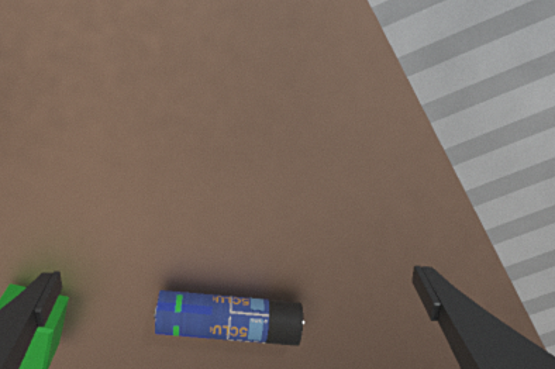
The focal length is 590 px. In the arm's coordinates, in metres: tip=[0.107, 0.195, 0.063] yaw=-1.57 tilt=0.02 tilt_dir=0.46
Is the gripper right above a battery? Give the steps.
Battery: at (228, 317)
Where the gripper would land: (237, 117)
Gap right in the picture ≈ -0.005 m
Gap up in the picture ≈ -0.092 m
Picture right, in the arm's axes = (cos(yaw), sin(yaw)) = (cos(-1.57), sin(-1.57)) = (0.001, -1.000)
Picture up, in the arm's axes = (-sin(yaw), cos(yaw)) = (1.000, 0.001)
Move = gap right × picture right + gap up × picture up = -0.005 × (0.001, -1.000) + (-0.092) × (1.000, 0.001) = (-0.092, 0.005) m
Target = tip + move = (0.107, 0.195) + (-0.092, 0.005) = (0.015, 0.200) m
Length of the move = √((-0.092)² + 0.005²) = 0.092 m
Lined up (within 0.02 m)? 0.092 ≥ 0.02, so no
